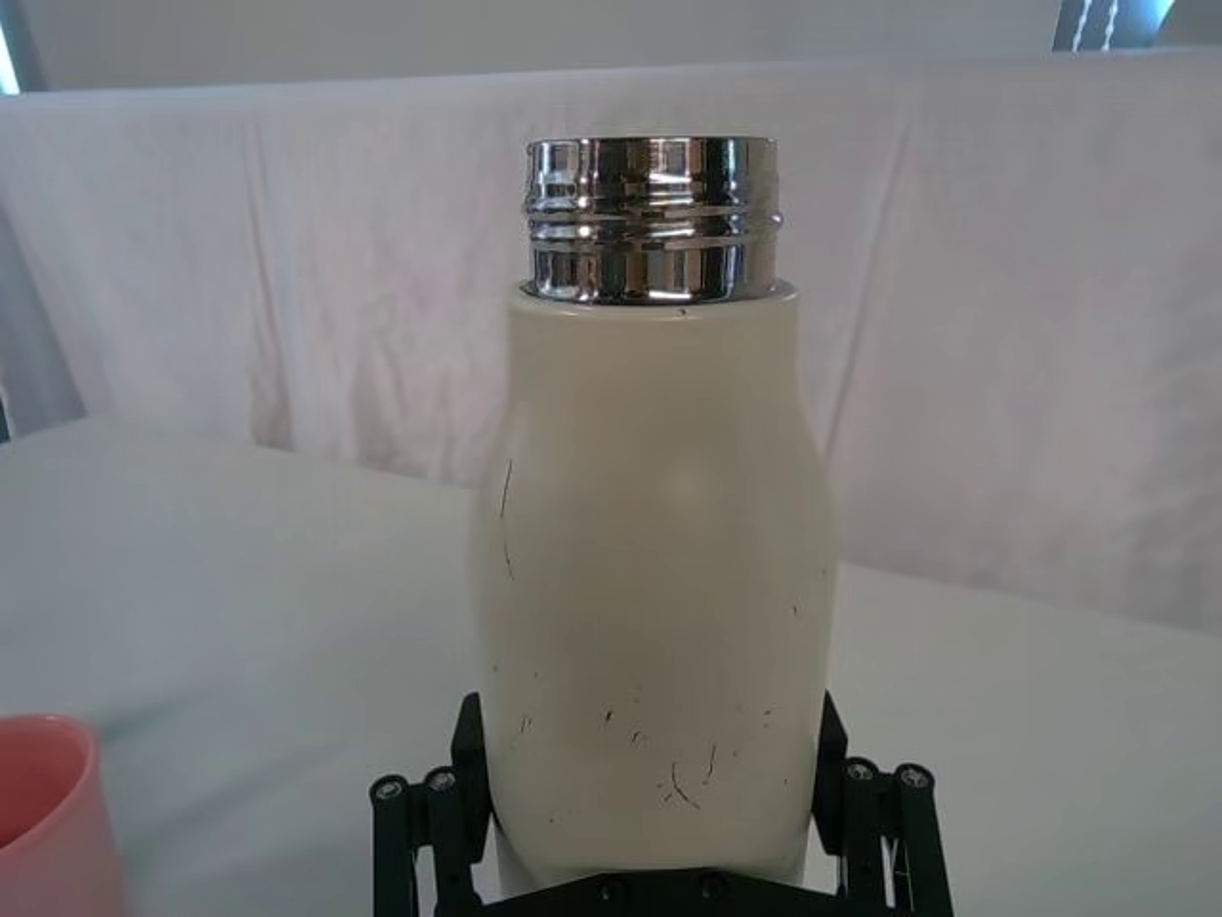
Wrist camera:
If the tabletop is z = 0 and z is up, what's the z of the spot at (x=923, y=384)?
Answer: It's 0.117 m up.
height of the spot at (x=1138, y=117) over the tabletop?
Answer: Its height is 0.276 m.
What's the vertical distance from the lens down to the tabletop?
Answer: It's 0.256 m up.
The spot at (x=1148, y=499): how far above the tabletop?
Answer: It's 0.057 m up.
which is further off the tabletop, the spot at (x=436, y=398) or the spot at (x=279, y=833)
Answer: It's the spot at (x=436, y=398).
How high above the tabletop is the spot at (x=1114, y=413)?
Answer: It's 0.110 m up.
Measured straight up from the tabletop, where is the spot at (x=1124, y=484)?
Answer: It's 0.065 m up.
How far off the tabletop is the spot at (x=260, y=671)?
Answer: It's 0.000 m up.
